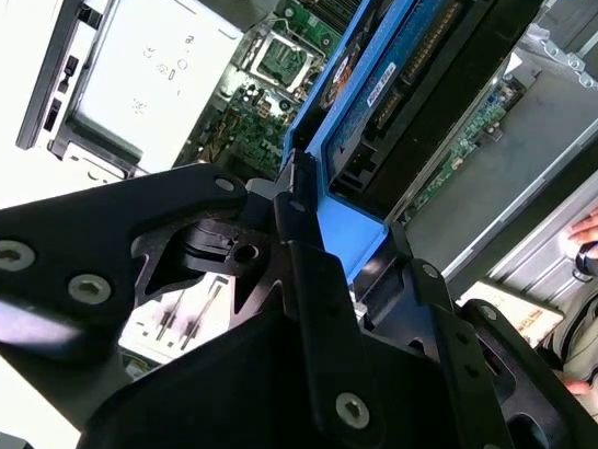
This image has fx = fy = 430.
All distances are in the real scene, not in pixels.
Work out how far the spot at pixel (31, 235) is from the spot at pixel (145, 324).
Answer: Approx. 58.8 cm
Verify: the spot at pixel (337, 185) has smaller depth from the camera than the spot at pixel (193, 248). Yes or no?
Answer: No
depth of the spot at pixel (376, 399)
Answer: Approx. 6.9 cm
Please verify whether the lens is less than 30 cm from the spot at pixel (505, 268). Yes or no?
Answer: No
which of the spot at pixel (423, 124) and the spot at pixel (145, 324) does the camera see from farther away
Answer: The spot at pixel (145, 324)
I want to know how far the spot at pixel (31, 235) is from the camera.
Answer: Approx. 7.1 cm
